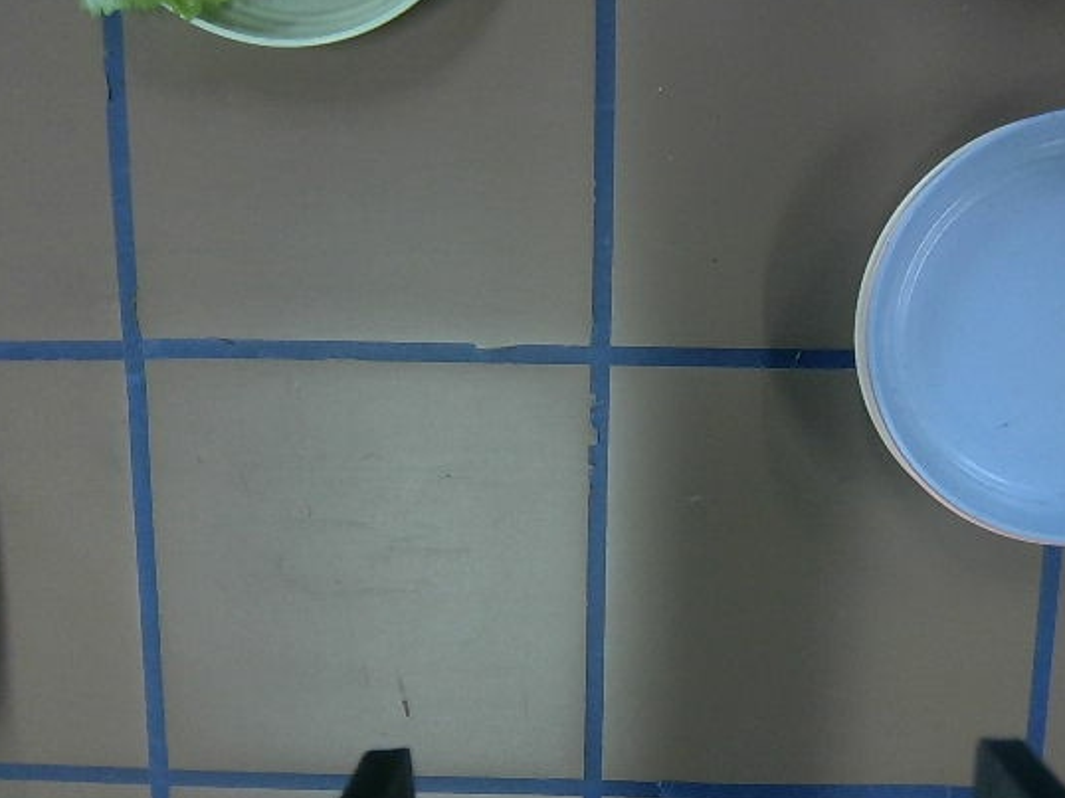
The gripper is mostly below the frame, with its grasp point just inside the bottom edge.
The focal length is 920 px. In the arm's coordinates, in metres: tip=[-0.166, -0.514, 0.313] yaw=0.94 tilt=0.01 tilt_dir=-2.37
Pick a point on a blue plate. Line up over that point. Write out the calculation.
Blue plate: at (1050, 343)
Going straight down, the gripper lands at: (650, 476)
Gap right in the image ≈ 0.201 m
Gap up in the image ≈ 0.065 m
Image right, in the arm's axes = (cos(yaw), sin(yaw)) = (cos(0.94), sin(0.94)) = (0.590, 0.808)
Image up, in the arm's axes = (-sin(yaw), cos(yaw)) = (-0.808, 0.590)
Move = gap right × image right + gap up × image up = 0.201 × (0.590, 0.808) + 0.065 × (-0.808, 0.590) = (0.066, 0.201) m
Target = tip + move = (-0.166, -0.514) + (0.066, 0.201) = (-0.100, -0.313) m
Length of the move = √(0.066² + 0.201²) = 0.212 m
Already lined up (within 0.02 m)? 0.212 ≥ 0.02, so no
